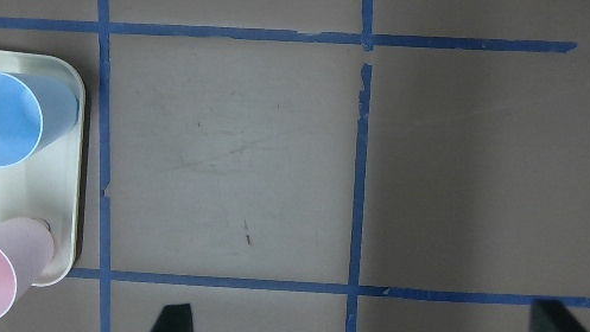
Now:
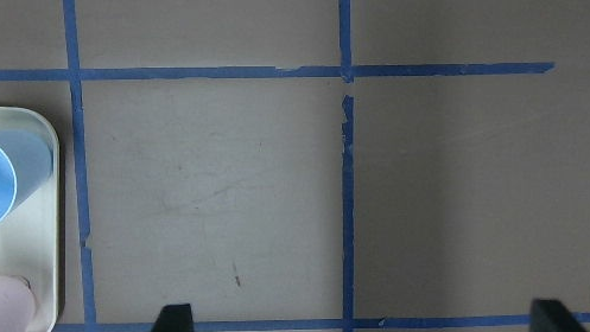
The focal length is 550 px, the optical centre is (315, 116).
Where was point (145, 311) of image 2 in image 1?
[157, 261]
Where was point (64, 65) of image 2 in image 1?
[94, 18]
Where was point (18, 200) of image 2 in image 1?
[43, 143]
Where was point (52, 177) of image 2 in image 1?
[77, 126]
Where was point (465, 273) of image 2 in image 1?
[473, 248]
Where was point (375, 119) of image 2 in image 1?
[393, 89]
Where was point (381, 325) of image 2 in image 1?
[386, 294]
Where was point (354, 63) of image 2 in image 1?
[374, 32]
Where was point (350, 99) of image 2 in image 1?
[369, 67]
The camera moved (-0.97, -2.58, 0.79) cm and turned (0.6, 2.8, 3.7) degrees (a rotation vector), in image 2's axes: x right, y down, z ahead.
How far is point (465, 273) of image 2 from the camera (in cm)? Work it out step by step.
Same point in image 1: (473, 248)
Lens distortion: small
Without the rotation = (473, 248) rotated by (-0.6, -2.8, -3.7) degrees = (453, 243)
Disparity in y = 243 − 273 = -30 px
Pixels from centre = 243 − 116 = 127 px
Depth = (focal length × move down − pixels from centre × move ahead) ÷ disparity = (550 × (-2.58) − 127 × 0.79) ÷ (-30) = (-1419 − 100.33) ÷ (-30) = -1519.33 ÷ (-30) = 50.6 cm
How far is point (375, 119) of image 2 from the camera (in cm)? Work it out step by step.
Same point in image 1: (393, 89)
Lens distortion: small
Without the rotation = (393, 89) rotated by (-0.6, -2.8, -3.7) degrees = (364, 91)
Disparity in y = 91 − 119 = -28 px
Pixels from centre = 91 − 116 = -25 px
Depth = (focal length × move down − pixels from centre × move ahead) ÷ disparity = (550 × (-2.58) − (-25) × 0.79) ÷ (-28) = (-1419 − (-19.75)) ÷ (-28) = -1399.25 ÷ (-28) = 50.0 cm
